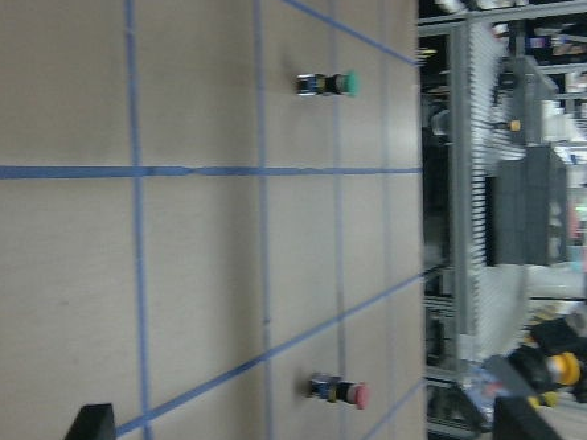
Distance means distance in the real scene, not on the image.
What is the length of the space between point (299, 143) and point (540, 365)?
0.481 metres

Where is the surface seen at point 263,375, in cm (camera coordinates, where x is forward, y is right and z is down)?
(81.3, -4.0, 20.4)

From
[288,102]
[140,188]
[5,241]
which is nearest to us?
[5,241]

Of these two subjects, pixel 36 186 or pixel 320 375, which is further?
pixel 320 375

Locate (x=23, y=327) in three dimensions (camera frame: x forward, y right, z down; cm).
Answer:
(46.9, -21.1, 8.4)

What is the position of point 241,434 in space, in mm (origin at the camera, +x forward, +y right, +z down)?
(766, -65, 264)

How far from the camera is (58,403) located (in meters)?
0.505

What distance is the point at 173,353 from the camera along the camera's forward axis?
639 mm

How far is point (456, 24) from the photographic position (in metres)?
1.973

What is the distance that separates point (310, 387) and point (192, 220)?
393 millimetres

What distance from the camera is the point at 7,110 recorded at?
0.447 metres

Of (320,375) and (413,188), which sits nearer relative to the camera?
(320,375)

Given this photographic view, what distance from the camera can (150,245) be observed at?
60.0 centimetres

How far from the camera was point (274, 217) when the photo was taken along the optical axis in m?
0.820

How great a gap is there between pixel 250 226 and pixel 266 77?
0.645 feet

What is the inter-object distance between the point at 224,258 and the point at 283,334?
0.622 feet

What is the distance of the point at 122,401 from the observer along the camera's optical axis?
57.3 centimetres

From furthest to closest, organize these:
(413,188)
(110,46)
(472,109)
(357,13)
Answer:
(472,109) > (413,188) > (357,13) > (110,46)

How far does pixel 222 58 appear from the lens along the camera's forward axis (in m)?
0.699

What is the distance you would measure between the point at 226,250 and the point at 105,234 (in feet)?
0.659

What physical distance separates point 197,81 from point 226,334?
0.297 metres

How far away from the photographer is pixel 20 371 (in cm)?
47.0

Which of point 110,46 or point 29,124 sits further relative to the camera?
point 110,46
